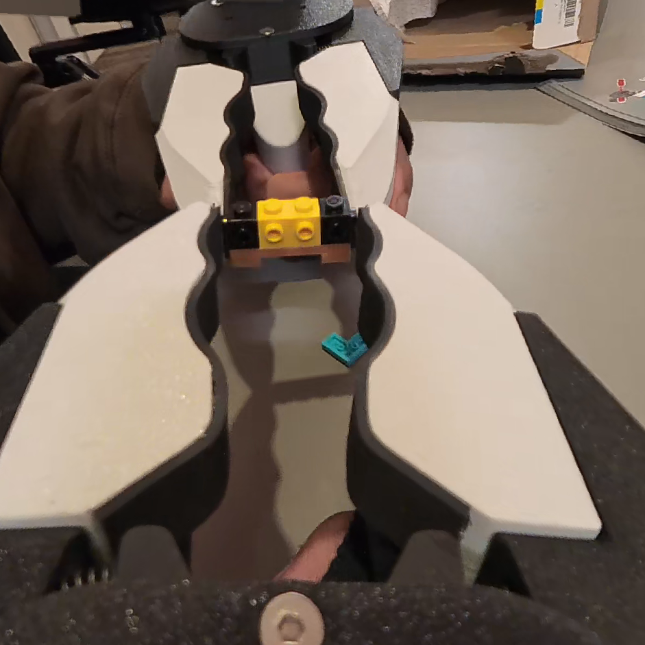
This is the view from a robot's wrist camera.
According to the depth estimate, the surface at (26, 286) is 30.6 cm from the camera.
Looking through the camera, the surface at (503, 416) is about 8.0 cm away.
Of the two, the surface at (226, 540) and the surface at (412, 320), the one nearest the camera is the surface at (412, 320).
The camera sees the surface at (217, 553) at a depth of 19.3 cm.
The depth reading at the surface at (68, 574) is 6.3 cm.
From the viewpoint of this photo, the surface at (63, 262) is 36.6 cm away.
